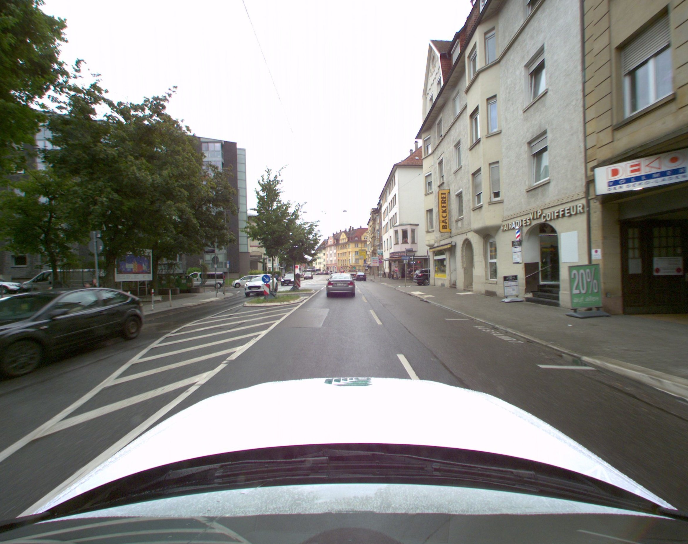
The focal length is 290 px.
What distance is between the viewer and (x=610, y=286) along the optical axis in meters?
8.45

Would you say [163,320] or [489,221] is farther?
[489,221]

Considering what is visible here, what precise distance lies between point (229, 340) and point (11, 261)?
43.3 metres

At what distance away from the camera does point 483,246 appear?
15.7 metres

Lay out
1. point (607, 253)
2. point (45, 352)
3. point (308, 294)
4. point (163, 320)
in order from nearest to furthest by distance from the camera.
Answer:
1. point (45, 352)
2. point (607, 253)
3. point (163, 320)
4. point (308, 294)

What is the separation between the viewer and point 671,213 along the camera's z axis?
8.40 metres

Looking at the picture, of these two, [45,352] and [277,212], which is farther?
[277,212]

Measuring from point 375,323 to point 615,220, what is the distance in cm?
768

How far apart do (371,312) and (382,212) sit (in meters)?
49.5

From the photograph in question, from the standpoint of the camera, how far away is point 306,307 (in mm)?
12167

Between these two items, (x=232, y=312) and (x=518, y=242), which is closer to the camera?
(x=232, y=312)

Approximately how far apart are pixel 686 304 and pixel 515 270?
5.06 m

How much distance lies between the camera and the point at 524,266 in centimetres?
1208

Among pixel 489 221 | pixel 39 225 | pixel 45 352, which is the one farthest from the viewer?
pixel 39 225

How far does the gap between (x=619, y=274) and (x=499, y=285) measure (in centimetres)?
568

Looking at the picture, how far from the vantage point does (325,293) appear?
18883mm

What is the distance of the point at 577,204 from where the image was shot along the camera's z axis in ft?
30.1

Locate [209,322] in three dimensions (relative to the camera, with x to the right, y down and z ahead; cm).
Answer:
(-438, 162, 926)

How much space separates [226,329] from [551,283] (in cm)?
1260

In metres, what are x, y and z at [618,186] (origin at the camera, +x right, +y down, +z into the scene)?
(6.60, -2.03, 6.89)

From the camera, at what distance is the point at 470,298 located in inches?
564

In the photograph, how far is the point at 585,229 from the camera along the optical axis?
9032mm

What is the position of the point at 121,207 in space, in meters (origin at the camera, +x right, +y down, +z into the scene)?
(-10.44, -2.97, 13.31)
